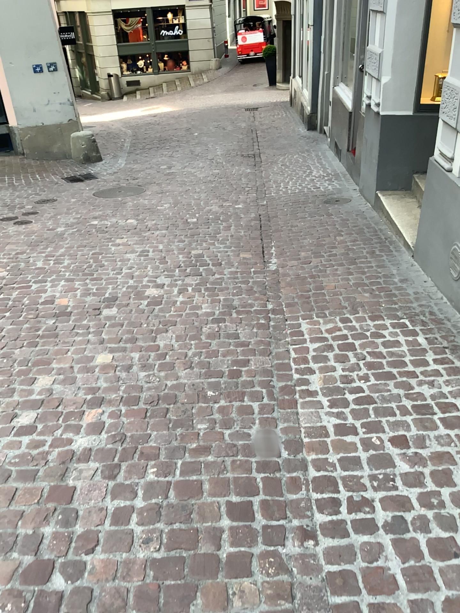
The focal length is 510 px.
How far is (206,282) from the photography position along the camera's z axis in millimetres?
3896

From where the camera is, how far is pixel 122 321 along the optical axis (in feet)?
11.0

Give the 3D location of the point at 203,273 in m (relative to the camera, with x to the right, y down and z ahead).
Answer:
(-0.20, -0.21, 4.08)

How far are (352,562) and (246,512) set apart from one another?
0.40m

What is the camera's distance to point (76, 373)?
9.09 feet

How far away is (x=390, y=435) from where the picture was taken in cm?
216

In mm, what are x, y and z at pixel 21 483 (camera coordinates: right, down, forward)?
(-815, 723, 2006)

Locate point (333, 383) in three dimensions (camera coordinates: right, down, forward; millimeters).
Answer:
(522, 418, 2564)

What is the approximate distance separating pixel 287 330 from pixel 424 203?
59.7 inches

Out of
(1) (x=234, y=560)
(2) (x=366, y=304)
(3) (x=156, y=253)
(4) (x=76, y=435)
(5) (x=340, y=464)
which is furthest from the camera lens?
(3) (x=156, y=253)

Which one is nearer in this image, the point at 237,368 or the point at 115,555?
the point at 115,555

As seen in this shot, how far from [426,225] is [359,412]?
6.28ft

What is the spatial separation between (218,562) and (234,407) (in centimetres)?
86

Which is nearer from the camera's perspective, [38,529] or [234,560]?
[234,560]

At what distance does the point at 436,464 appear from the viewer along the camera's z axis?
1986 mm

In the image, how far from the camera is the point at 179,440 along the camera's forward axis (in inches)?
87.8

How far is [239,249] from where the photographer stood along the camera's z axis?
452 cm

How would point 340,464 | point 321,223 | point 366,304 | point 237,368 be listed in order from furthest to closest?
point 321,223, point 366,304, point 237,368, point 340,464

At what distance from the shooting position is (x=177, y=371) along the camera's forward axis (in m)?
2.76

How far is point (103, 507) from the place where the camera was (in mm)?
1886

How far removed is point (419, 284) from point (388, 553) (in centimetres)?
222

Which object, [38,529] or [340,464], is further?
[340,464]

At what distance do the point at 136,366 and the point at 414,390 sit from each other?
4.76 ft
